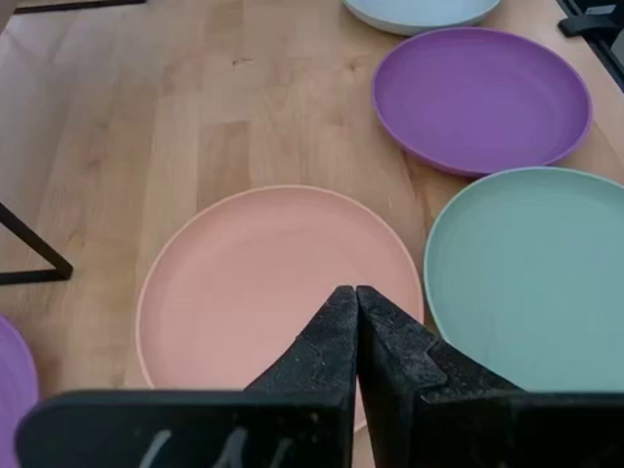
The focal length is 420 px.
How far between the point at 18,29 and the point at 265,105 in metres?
0.365

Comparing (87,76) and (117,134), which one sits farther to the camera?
(87,76)

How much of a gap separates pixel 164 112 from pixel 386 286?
0.958 feet

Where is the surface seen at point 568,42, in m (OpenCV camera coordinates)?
(0.282, -0.210, 0.455)

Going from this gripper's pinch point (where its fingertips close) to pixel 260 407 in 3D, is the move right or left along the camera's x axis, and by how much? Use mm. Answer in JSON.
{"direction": "left", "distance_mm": 16}

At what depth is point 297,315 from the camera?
30.8cm

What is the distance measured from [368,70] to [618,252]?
28.9cm

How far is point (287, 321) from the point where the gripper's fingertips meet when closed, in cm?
20.3

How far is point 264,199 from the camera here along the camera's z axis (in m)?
0.345

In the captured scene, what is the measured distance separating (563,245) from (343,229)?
0.567ft

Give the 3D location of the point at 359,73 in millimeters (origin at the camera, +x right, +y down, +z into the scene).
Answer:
(51, -170, 447)

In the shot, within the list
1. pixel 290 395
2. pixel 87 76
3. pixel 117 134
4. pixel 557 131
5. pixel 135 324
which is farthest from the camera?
pixel 87 76

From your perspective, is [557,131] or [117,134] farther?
[117,134]

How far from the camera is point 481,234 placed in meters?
0.328

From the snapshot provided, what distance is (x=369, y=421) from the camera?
0.297 ft

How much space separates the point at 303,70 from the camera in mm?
456

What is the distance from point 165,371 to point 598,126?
1.402 feet

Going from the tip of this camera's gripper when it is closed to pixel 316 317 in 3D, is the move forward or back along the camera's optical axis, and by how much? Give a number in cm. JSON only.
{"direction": "back", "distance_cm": 2.4}

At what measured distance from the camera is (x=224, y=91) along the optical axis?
44.6 centimetres

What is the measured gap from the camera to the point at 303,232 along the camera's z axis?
34.6 cm

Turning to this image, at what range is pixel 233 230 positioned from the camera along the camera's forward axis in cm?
34.5

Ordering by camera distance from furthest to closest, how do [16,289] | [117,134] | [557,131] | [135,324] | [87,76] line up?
[87,76] > [117,134] > [557,131] > [16,289] > [135,324]

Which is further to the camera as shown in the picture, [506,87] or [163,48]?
[163,48]

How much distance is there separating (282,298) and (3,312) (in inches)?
8.57

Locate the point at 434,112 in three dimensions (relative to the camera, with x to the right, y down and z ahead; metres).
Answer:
(0.118, -0.116, 0.402)

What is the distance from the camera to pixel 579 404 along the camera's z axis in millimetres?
34

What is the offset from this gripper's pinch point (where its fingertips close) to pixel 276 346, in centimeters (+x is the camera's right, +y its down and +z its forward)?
(-3.7, 5.9, 18.7)
